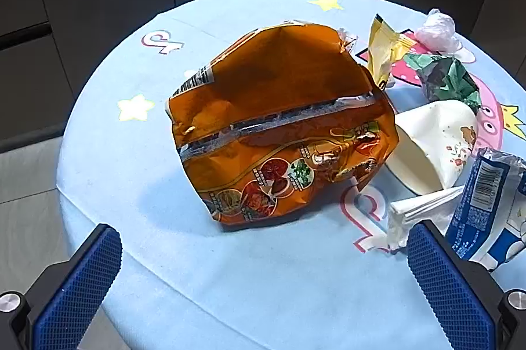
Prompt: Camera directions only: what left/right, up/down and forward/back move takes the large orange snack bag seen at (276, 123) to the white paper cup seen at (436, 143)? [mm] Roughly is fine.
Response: 134mm right / 16mm down / 28mm forward

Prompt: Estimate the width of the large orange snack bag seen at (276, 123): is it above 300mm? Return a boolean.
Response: False

